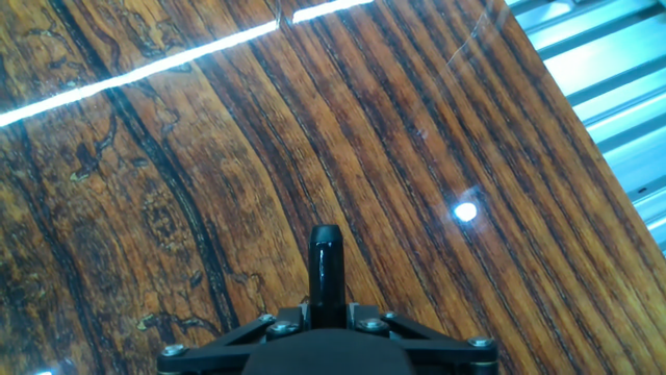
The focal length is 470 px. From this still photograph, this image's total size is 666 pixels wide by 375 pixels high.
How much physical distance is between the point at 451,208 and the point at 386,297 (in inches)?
2.90

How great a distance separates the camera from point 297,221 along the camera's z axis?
30.9 cm

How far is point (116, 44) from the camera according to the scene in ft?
1.062

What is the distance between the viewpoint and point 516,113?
0.334 meters

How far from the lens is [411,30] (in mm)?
341

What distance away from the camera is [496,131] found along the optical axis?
13.02 inches

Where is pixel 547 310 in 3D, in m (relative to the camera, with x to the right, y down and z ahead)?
(0.139, 0.083, 0.309)

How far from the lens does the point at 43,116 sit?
1.020 feet

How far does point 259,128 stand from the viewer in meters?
0.320

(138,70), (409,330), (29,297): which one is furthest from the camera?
(138,70)

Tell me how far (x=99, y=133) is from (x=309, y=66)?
14.7 centimetres

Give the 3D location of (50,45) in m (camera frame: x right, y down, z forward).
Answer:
(-0.194, -0.094, 0.320)

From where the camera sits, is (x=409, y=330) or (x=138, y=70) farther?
(x=138, y=70)

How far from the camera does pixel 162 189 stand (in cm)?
30.7

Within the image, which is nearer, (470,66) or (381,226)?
(381,226)

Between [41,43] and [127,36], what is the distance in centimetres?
5.7

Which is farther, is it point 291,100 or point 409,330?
point 291,100

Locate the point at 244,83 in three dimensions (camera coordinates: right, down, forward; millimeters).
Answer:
(-64, -69, 325)

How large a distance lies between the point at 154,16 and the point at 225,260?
0.177m

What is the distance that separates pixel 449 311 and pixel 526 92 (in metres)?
0.164

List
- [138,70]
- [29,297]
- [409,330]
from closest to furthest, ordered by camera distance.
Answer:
[409,330] < [29,297] < [138,70]

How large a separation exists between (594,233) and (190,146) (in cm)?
27.9

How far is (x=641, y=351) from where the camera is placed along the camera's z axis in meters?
0.309
